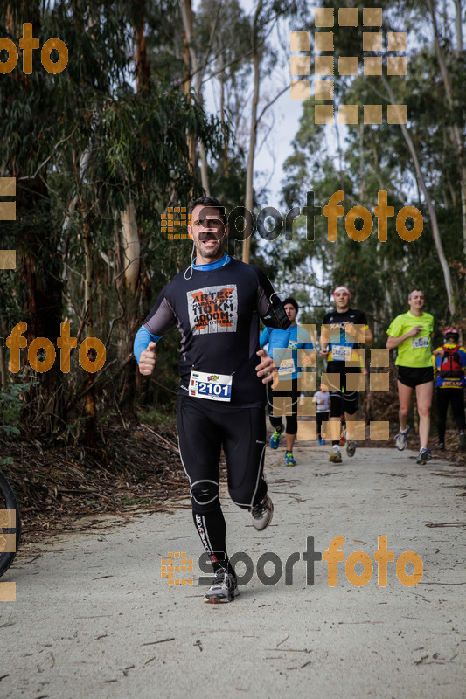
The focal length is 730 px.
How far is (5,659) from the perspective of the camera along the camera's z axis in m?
2.95

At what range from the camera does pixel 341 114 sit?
89.5ft

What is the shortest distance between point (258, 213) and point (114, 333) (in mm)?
15690

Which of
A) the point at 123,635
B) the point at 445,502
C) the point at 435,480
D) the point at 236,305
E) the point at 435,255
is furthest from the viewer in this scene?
the point at 435,255

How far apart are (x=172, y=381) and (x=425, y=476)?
30.7 feet

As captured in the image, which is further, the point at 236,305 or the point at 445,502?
the point at 445,502

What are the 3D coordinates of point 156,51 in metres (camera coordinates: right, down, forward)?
(-2.17, -8.39, 20.59)

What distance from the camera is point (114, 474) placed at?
7781 mm

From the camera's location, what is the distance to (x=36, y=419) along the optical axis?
25.2 feet

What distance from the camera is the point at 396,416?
69.6 ft

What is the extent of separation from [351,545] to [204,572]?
3.44ft

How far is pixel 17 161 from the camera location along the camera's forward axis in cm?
880

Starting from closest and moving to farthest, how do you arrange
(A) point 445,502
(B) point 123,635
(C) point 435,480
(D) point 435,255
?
(B) point 123,635, (A) point 445,502, (C) point 435,480, (D) point 435,255

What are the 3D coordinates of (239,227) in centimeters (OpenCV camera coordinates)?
(19, -381, 2281)

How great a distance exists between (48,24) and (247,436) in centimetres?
835

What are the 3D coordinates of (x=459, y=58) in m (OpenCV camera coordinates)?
(6.46, -8.32, 20.83)

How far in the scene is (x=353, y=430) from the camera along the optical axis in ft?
32.3

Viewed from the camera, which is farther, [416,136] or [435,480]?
[416,136]

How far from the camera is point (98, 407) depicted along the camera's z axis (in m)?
9.16

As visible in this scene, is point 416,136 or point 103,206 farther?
point 416,136

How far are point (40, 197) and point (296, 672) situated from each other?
6.91m

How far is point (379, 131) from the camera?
25531 mm

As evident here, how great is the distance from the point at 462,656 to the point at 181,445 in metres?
1.70
